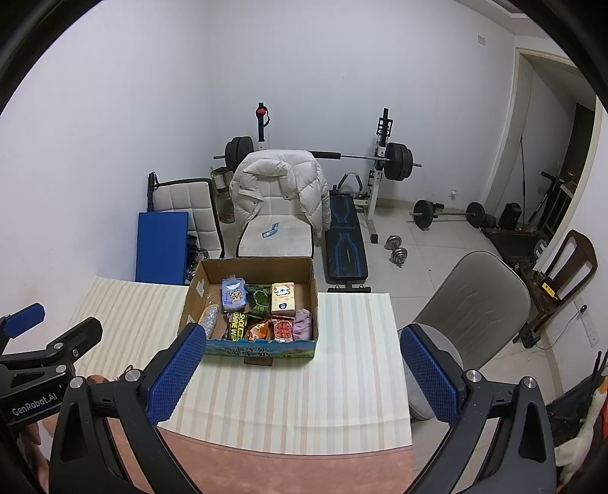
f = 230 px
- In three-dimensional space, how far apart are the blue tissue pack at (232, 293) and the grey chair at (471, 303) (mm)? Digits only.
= 866
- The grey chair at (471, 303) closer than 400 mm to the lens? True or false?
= False
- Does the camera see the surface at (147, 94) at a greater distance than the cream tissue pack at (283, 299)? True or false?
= True
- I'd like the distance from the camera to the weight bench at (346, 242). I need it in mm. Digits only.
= 1725
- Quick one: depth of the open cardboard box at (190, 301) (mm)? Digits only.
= 570
